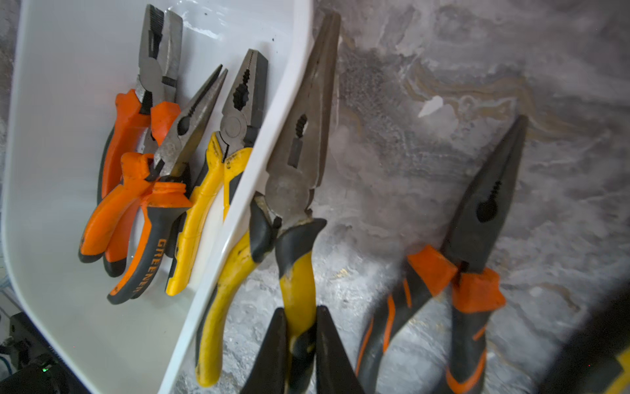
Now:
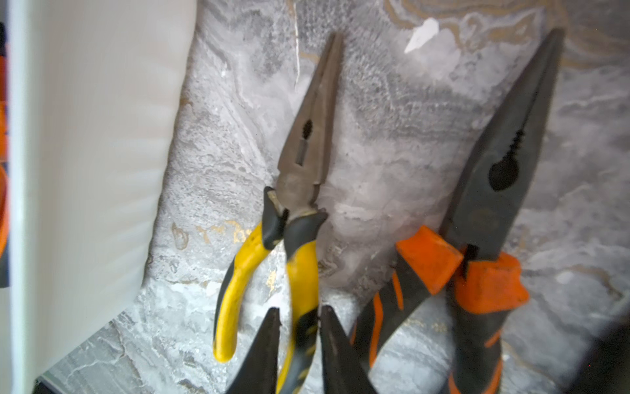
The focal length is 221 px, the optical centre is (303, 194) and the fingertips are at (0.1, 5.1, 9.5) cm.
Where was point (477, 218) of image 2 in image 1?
[468, 241]
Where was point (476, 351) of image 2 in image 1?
[466, 343]
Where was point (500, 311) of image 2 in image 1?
[484, 311]
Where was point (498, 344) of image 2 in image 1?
[483, 339]
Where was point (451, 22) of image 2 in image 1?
[452, 100]
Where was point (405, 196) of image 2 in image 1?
[415, 221]
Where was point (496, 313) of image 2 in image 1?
[481, 313]
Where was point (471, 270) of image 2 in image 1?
[463, 279]
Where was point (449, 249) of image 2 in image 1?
[447, 262]
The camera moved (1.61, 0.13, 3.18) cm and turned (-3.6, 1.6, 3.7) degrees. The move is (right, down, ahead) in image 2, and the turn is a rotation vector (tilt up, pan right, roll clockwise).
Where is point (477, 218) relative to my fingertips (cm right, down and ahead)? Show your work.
Match in image 1: (468, 241)
Lens distortion: small
Corrected for the turn = (468, 241) rotated by (3.6, -1.6, -3.7) degrees = (459, 216)
Parallax in x = 459 - 477 = -18 px
Pixels from centre = 459 - 303 = 156 px
Depth = (focal length * move right - pixels from centre * move ahead) / parallax = (221 * 1.61 - 156 * 3.18) / (-18) = (355.81 - 496.08) / (-18) = -140.27 / (-18) = 7.8 cm
Right of the camera = (x - centre x) * depth / focal length = (477 - 303) * 7.8 / 221 = 6.1 cm
Down from the camera = (y - centre y) * depth / focal length = (218 - 194) * 7.8 / 221 = 0.8 cm
From the fingertips = (right, down, depth) - fingertips = (6.1, 0.8, 7.8) - (0.1, 5.1, 9.5) = (6.0, -4.3, -1.7) cm
Is that point where the fingertips would close? no
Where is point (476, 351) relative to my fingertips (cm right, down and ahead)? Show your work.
Match in image 1: (466, 343)
Lens distortion: small
Corrected for the turn = (466, 343) rotated by (3.6, -1.6, -3.7) degrees = (459, 311)
Parallax in y = 311 - 351 = -40 px
Pixels from centre = 311 - 194 = 117 px
Depth = (focal length * move down - pixels from centre * move ahead) / parallax = (221 * 0.13 - 117 * 3.18) / (-40) = (28.73 - 372.06) / (-40) = -343.33 / (-40) = 8.6 cm
Right of the camera ≈ 6.8 cm
Down from the camera ≈ 5.7 cm
From the fingertips = (right, down, depth) - fingertips = (6.8, 5.7, 8.6) - (0.1, 5.1, 9.5) = (6.7, 0.6, -0.9) cm
Is that point where the fingertips would close? no
